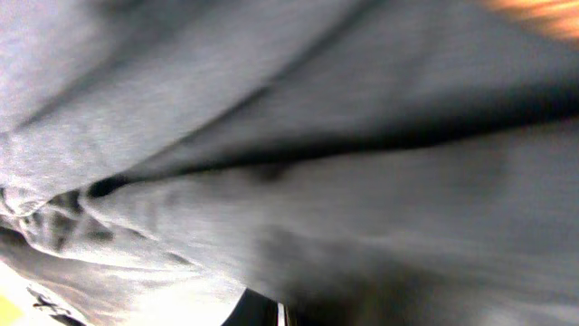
**What's the range from the camera to point (x=258, y=311)? (in inches)**
2.3 inches, roughly.

**Say the depth of point (x=261, y=311). (in inches)**
I'd say 2.4 inches.

